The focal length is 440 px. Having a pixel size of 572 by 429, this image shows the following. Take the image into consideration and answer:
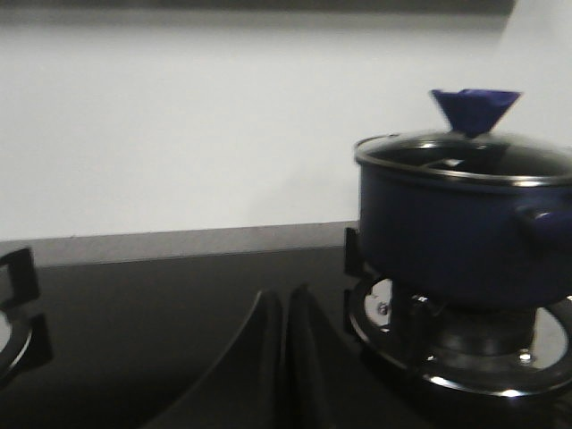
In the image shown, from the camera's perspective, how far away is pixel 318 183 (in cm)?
60.3

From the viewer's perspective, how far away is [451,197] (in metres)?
0.266

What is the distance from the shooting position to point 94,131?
0.534m

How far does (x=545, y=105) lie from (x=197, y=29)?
48.7 cm

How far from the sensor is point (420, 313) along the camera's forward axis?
0.294 meters

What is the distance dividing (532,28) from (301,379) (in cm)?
66.4

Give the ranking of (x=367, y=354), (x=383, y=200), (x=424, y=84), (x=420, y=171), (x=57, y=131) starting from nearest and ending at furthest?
(x=420, y=171) < (x=383, y=200) < (x=367, y=354) < (x=57, y=131) < (x=424, y=84)

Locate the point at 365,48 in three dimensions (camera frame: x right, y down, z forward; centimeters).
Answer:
(10.0, -18.8, 56.3)

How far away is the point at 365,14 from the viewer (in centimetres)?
55.2

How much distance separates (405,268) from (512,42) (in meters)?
0.446

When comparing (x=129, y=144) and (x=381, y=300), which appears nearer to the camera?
(x=381, y=300)

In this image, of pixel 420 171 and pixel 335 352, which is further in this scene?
pixel 420 171

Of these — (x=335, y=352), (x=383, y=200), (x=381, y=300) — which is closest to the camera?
(x=335, y=352)

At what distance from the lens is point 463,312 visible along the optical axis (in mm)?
316

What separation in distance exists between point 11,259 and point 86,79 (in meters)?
0.232

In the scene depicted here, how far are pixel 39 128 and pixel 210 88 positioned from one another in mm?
204

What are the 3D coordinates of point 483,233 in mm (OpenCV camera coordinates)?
(118, 22, 265)

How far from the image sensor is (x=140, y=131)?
0.544m

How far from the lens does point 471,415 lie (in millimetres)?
281

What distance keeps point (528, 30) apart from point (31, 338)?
66.9 centimetres

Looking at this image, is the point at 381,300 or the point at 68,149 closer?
the point at 381,300

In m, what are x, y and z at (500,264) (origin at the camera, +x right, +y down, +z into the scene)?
(0.129, 0.041, 0.268)

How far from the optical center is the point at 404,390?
11.93 inches
